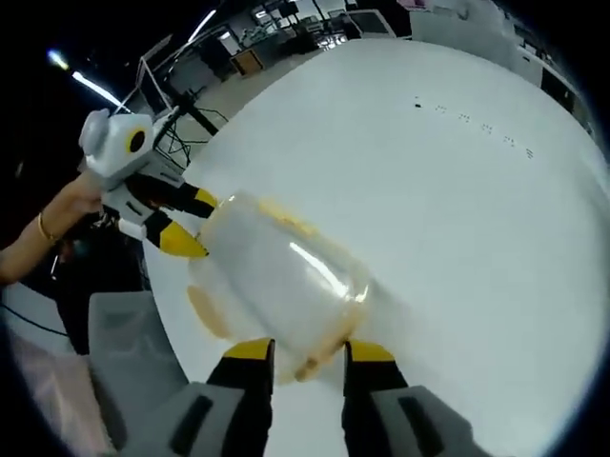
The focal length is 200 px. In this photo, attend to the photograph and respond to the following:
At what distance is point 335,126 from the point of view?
0.291 metres

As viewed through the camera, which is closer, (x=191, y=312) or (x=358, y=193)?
(x=358, y=193)

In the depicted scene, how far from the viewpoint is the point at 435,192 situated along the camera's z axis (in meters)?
0.188

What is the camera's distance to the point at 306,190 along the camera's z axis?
25.9 cm

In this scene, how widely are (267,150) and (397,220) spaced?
0.860 feet

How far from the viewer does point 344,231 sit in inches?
8.50

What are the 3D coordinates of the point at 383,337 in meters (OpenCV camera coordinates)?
(0.071, 0.087, 0.160)

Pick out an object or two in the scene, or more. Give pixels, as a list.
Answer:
- bracelet (42, 230)
- yellow latch (319, 357)

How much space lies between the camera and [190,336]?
25.2 cm

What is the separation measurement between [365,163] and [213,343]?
317mm

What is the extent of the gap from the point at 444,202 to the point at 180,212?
491 millimetres

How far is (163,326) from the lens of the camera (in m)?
0.317

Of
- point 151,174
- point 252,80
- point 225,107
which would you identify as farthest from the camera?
point 252,80

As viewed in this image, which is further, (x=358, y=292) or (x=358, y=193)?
(x=358, y=193)

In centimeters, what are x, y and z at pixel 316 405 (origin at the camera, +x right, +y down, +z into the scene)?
(1.1, 16.4, 15.5)

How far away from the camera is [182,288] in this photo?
297 mm

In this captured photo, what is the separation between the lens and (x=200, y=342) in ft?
0.785

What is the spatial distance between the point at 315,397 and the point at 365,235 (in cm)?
17.8
